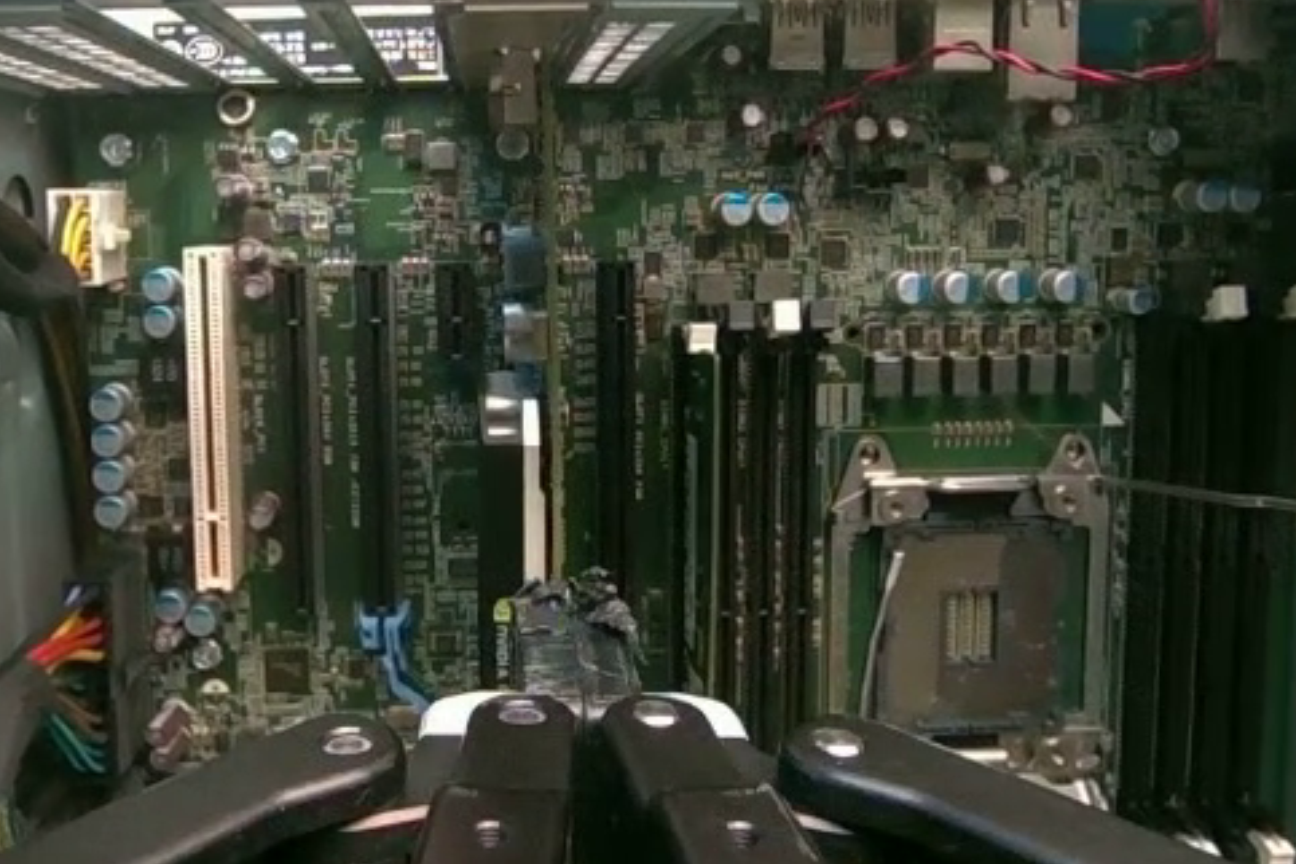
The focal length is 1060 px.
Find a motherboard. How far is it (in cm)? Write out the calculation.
Location: (690, 342)
Edge pixels: (96, 392), (1134, 401)
Apparent size = √((1134 − 96)² + (401 − 392)²) = 1038 px
Actual size ≈ 27.2 cm
Depth = focal length × actual size ÷ apparent size = 1060 × 27.2 ÷ 1038 = 27.8 cm
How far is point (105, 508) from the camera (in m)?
0.27
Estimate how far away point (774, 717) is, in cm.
28.0
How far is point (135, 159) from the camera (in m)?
0.27
